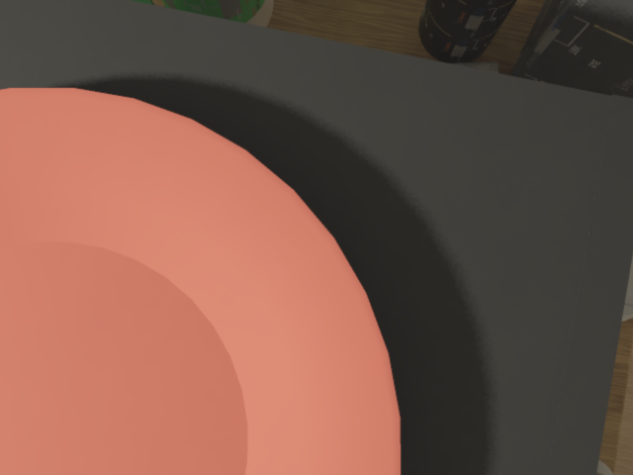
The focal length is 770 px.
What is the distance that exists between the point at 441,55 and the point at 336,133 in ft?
0.895

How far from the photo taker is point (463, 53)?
1.744ft

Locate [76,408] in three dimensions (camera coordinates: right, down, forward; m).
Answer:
(-0.088, 0.063, 0.285)

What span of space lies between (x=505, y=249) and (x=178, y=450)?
0.469 feet

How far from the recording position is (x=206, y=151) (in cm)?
27.8

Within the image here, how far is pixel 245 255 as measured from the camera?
28.1cm

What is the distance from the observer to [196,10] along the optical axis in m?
0.485

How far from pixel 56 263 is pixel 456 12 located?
11.62 inches

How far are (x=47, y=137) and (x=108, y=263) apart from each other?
0.167 ft

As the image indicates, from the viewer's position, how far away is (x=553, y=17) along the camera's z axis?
460 mm

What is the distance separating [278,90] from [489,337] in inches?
4.88

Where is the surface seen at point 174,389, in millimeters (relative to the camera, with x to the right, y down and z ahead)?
(-52, 56, 285)

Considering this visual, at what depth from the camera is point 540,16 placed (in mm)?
541

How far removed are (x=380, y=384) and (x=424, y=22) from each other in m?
0.332

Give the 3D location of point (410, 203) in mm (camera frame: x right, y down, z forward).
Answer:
(36, -13, 296)

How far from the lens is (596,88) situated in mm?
487

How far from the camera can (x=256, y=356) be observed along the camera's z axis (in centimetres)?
28.3

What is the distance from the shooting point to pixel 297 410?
278 millimetres
